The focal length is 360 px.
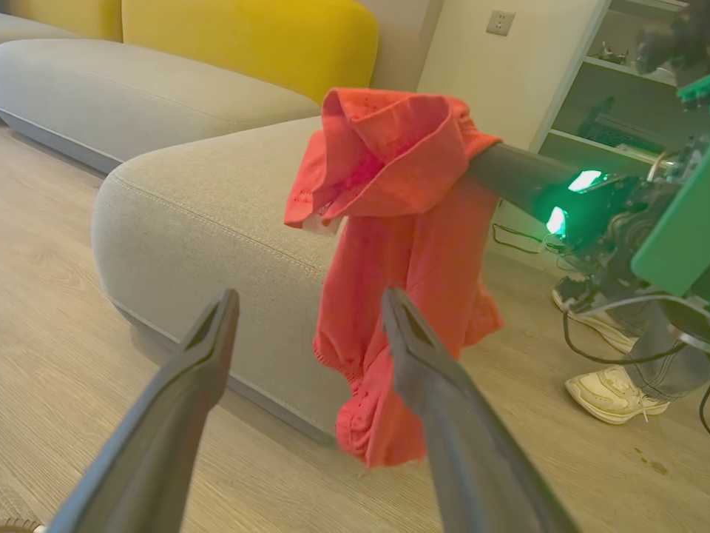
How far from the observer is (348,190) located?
15.7 cm

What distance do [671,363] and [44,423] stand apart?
3.793ft

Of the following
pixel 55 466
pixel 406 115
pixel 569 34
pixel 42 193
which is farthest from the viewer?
pixel 569 34

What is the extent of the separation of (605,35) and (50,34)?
215.6 centimetres

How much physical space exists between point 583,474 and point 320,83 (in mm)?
1411

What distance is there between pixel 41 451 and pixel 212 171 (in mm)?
483

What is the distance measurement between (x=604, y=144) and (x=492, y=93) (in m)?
0.485

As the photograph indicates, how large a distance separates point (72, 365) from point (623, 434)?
110.1cm

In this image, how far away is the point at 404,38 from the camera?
143.1cm

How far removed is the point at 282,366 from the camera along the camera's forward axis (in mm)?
489

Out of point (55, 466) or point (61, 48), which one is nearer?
point (55, 466)

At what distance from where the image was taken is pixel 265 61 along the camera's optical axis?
1418 millimetres

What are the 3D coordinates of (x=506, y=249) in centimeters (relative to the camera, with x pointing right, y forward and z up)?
(55.9, 140.1, 6.4)

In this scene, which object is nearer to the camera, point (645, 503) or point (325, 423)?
point (325, 423)

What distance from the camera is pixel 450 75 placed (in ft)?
5.291

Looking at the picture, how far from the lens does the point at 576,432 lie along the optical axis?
2.552 feet

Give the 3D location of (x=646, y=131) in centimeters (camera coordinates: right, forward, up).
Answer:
(103.5, 132.7, 48.1)

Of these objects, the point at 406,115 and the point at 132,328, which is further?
the point at 132,328

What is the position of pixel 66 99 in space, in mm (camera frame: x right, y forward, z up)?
(-929, 1040, 540)

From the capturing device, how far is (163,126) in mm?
949

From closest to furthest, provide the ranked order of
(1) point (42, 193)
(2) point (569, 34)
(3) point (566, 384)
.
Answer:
(3) point (566, 384) → (1) point (42, 193) → (2) point (569, 34)

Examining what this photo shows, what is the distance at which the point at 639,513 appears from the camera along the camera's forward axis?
657 millimetres

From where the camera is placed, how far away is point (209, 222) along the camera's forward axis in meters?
0.466
